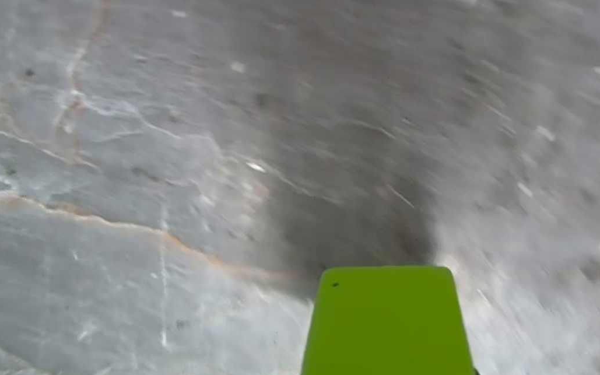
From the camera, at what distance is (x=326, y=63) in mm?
88

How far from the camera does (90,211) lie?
11.1 centimetres

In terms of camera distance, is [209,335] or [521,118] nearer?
[521,118]

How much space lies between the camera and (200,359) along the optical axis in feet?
0.416

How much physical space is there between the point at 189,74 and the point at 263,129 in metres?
0.019

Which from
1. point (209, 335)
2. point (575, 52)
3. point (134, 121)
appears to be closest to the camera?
point (575, 52)

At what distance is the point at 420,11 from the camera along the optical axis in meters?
0.081

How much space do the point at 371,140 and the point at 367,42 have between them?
2.1cm

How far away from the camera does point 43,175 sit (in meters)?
0.109

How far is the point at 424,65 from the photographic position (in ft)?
0.278

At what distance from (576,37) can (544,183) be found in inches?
1.34

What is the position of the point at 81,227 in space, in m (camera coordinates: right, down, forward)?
(-0.052, 0.009, 0.114)

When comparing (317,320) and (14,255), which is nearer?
(317,320)

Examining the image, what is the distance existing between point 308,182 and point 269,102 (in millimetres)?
20

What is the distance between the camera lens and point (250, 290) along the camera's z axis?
115 millimetres

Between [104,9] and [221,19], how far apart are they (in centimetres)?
2.3

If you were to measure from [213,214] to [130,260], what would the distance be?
2.6 cm

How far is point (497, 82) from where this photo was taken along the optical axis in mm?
83

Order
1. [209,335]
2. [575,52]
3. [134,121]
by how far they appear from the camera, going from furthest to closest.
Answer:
[209,335] → [134,121] → [575,52]

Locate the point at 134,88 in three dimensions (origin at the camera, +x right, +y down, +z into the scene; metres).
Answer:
(-0.035, -0.021, 0.097)

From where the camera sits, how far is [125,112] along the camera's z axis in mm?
100

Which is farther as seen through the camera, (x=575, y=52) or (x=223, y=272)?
(x=223, y=272)

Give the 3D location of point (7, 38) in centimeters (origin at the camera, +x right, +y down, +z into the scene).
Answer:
(-5.9, -2.9, 9.7)
